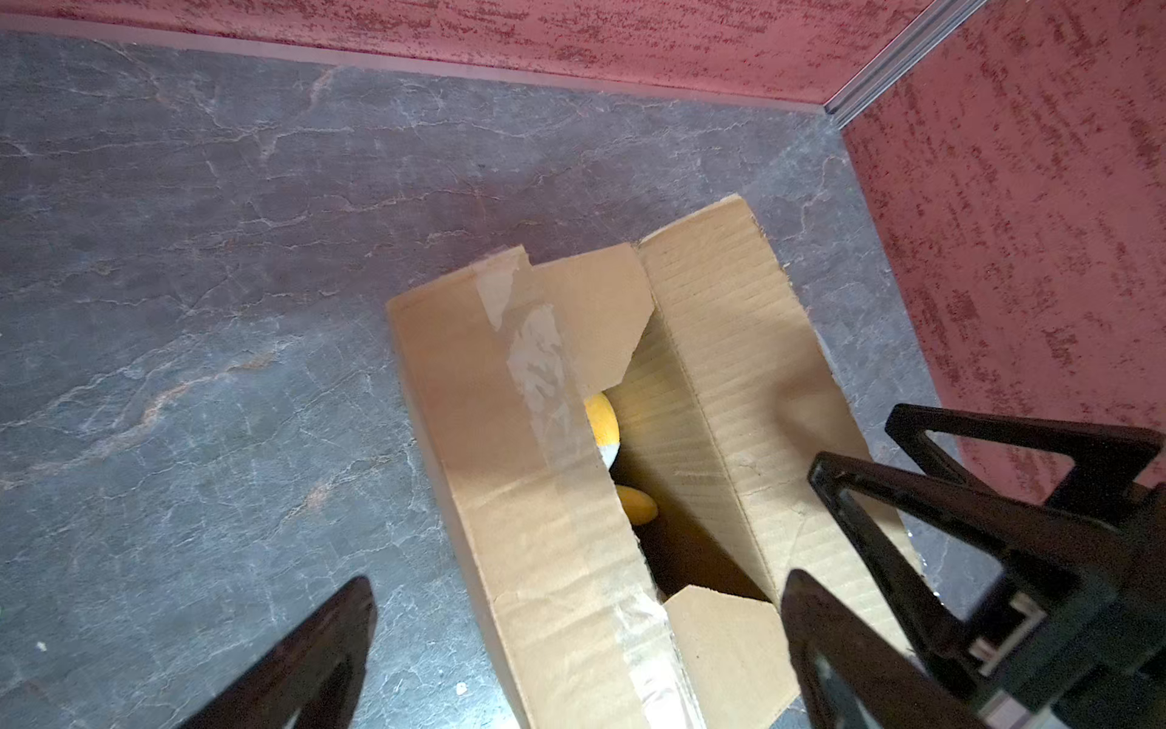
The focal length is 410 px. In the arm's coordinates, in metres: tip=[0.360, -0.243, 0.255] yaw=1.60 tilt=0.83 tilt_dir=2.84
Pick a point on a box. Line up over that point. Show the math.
Box: at (535, 505)
Going straight down, the gripper lands at: (510, 556)
Offset right in the image ≈ 0.010 m
Offset up in the image ≈ 0.019 m
Image right, in the arm's axes = (cos(yaw), sin(yaw)) = (cos(1.60), sin(1.60)) = (-0.029, 1.000)
Image up, in the arm's axes = (-sin(yaw), cos(yaw)) = (-1.000, -0.029)
Move = offset right * image right + offset up * image up = 0.010 * (-0.029, 1.000) + 0.019 * (-1.000, -0.029) = (-0.019, 0.009) m
New position = tip + move = (0.360, -0.243) + (-0.019, 0.009) = (0.341, -0.234) m
Distance to move = sqrt((-0.019)^2 + 0.009^2) = 0.021 m
Already lined up (within 0.02 m)? 0.021 >= 0.02, so no
